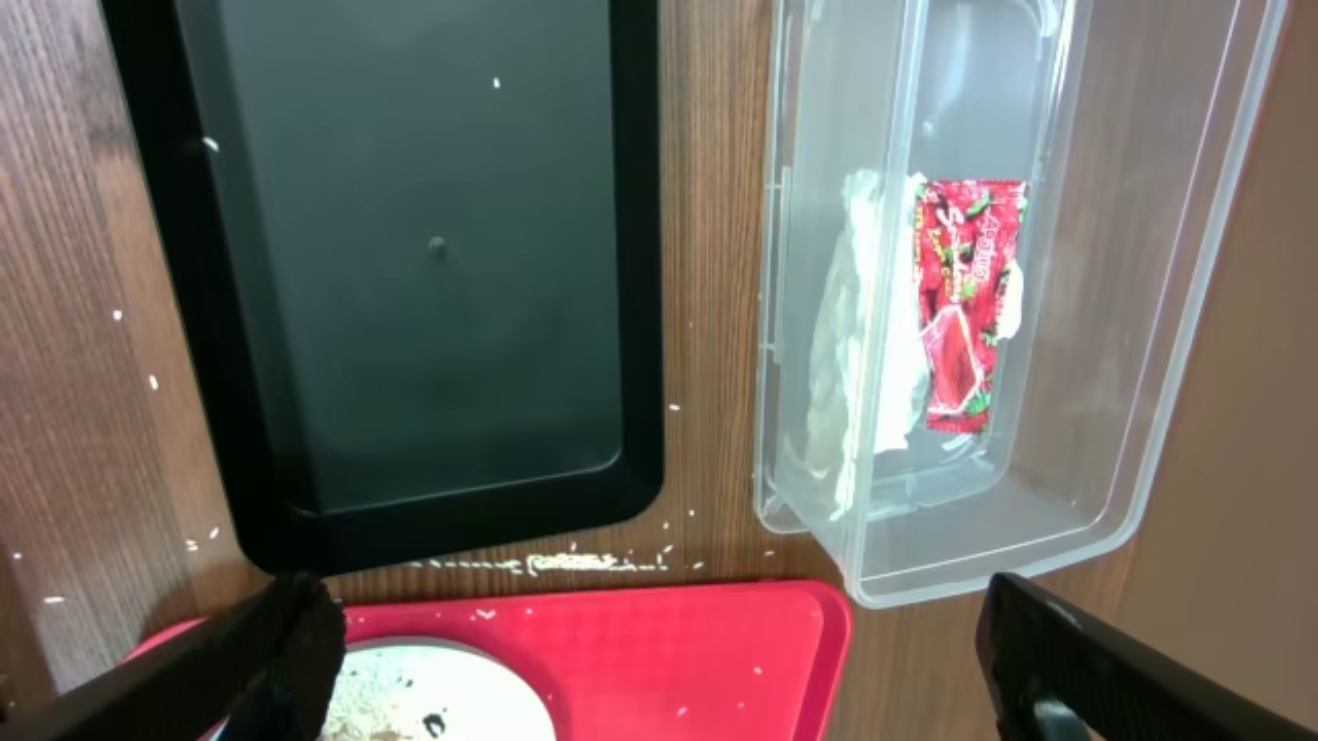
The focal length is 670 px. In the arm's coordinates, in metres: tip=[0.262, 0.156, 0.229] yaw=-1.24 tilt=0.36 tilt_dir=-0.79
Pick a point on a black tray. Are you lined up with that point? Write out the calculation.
Black tray: at (404, 196)
Going straight down, the gripper lands at: (491, 298)
Gap right in the image ≈ -0.034 m
Gap up in the image ≈ 0.046 m
Image right, in the arm's axes = (cos(yaw), sin(yaw)) = (cos(-1.24), sin(-1.24)) = (0.325, -0.946)
Image up, in the arm's axes = (-sin(yaw), cos(yaw)) = (0.946, 0.325)
Move = gap right × image right + gap up × image up = -0.034 × (0.325, -0.946) + 0.046 × (0.946, 0.325) = (0.032, 0.047) m
Goal = tip + move = (0.262, 0.156) + (0.032, 0.047) = (0.294, 0.203) m
Distance to move = √(0.032² + 0.047²) = 0.057 m
Lined up (within 0.02 m)? 0.057 ≥ 0.02, so no
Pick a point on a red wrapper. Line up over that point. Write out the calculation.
Red wrapper: at (968, 208)
Going straight down, the gripper lands at: (491, 298)
Gap right in the image ≈ 0.232 m
Gap up in the image ≈ 0.042 m
Image right, in the arm's axes = (cos(yaw), sin(yaw)) = (cos(-1.24), sin(-1.24)) = (0.325, -0.946)
Image up, in the arm's axes = (-sin(yaw), cos(yaw)) = (0.946, 0.325)
Move = gap right × image right + gap up × image up = 0.232 × (0.325, -0.946) + 0.042 × (0.946, 0.325) = (0.115, -0.206) m
Goal = tip + move = (0.262, 0.156) + (0.115, -0.206) = (0.377, -0.050) m
Distance to move = √(0.115² + (-0.206)²) = 0.236 m
Lined up to begin with (within 0.02 m)? 0.236 ≥ 0.02, so no
